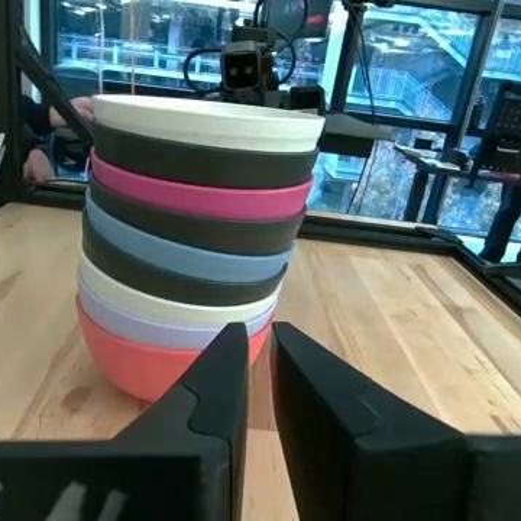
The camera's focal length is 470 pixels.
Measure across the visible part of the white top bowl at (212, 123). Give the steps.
True size ~ 13.1 cm
Edges: (94, 110), (319, 135)
Size in pixels = sqrt((319 - 94)**2 + (135 - 110)**2) = 226 px
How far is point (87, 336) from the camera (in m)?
0.327
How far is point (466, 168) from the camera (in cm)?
237.1
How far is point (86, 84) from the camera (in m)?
3.532
